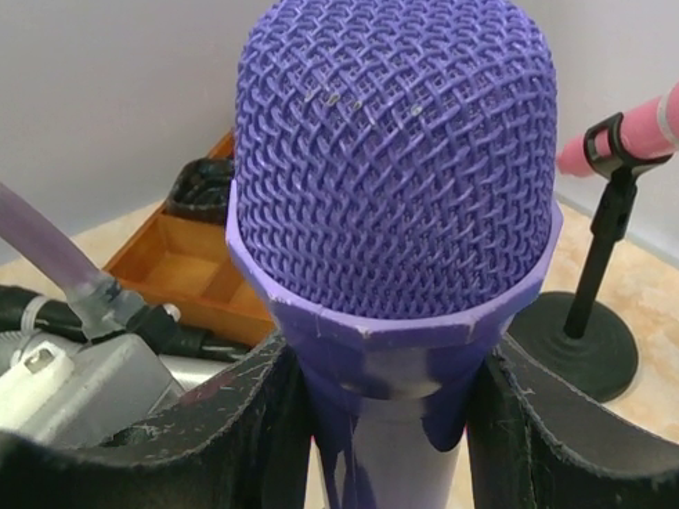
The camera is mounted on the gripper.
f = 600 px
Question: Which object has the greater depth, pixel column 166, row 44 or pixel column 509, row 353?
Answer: Pixel column 166, row 44

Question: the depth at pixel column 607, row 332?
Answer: 46 cm

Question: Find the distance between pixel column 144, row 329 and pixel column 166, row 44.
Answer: 55 cm

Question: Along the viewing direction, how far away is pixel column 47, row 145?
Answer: 61 cm

